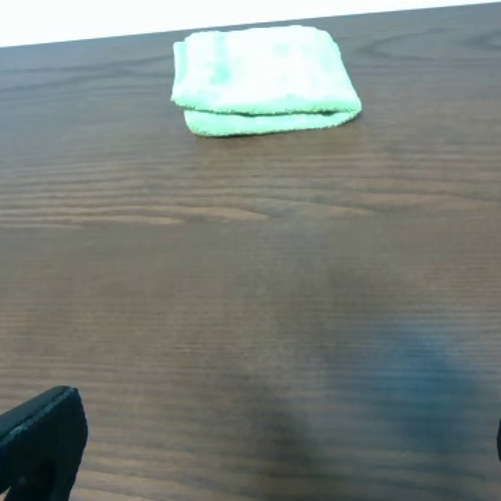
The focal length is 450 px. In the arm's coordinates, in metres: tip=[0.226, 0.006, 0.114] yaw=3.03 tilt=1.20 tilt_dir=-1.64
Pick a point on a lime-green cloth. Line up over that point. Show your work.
Lime-green cloth: pixel (260, 84)
Where the gripper would land: below the picture
Offset right in the picture ≈ -0.032 m
Offset up in the picture ≈ 0.317 m
Picture right, in the arm's axes = (cos(yaw), sin(yaw)) = (cos(3.03), sin(3.03)) = (-0.994, 0.111)
Picture up, in the arm's axes = (-sin(yaw), cos(yaw)) = (-0.111, -0.994)
Move = offset right * picture right + offset up * picture up = -0.032 * (-0.994, 0.111) + 0.317 * (-0.111, -0.994) = (-0.003, -0.319) m
New position = tip + move = (0.226, 0.006) + (-0.003, -0.319) = (0.223, -0.313) m
Distance to move = sqrt((-0.003)^2 + (-0.319)^2) = 0.319 m
Lined up before the move (within 0.02 m)? 0.319 >= 0.02, so no
